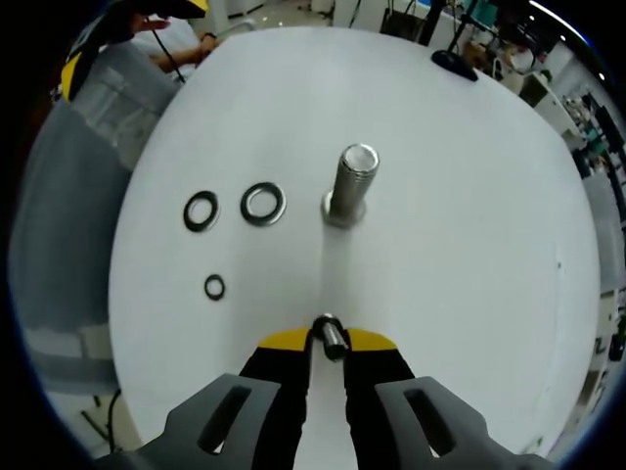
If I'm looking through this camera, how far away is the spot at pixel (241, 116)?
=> 176 millimetres
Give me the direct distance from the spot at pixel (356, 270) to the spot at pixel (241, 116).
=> 186 millimetres
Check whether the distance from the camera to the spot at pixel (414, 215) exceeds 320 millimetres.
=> No
